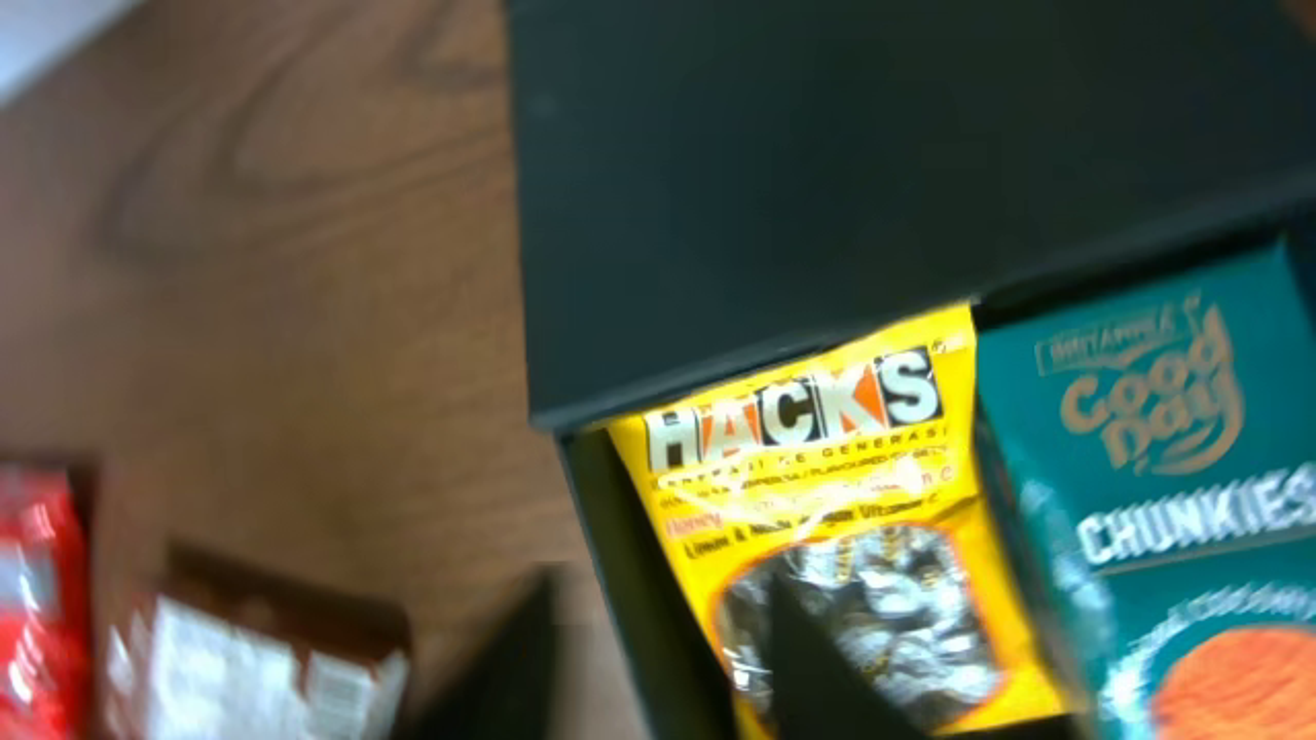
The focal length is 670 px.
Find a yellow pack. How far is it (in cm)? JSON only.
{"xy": [802, 469], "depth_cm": 19.6}
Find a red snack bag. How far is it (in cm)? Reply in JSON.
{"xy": [44, 543], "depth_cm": 32.7}
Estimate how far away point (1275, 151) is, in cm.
13.5
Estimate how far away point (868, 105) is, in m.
0.180
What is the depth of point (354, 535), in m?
0.302
